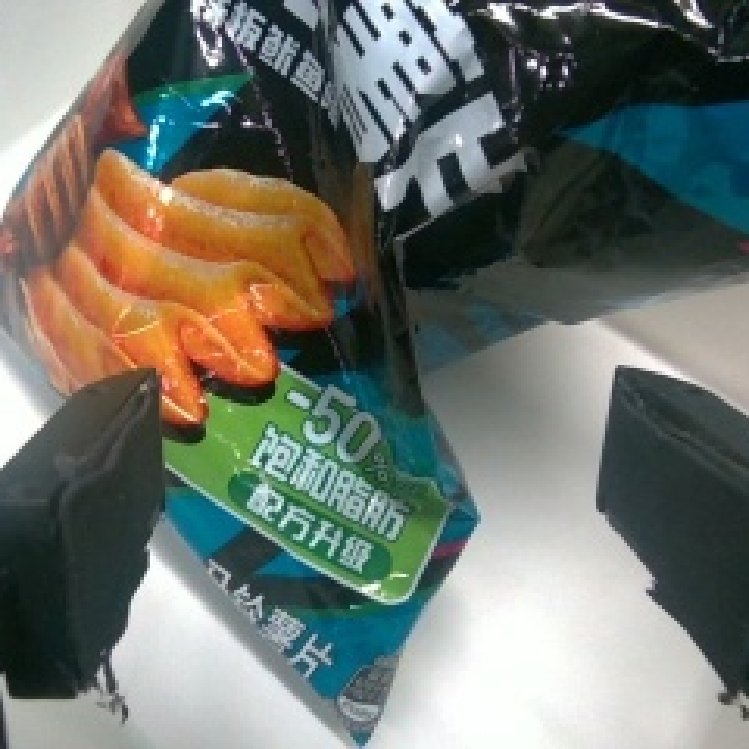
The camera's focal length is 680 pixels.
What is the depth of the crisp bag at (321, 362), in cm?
13.9
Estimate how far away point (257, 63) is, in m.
0.12
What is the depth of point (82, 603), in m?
0.07
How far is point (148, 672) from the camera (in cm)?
17.1
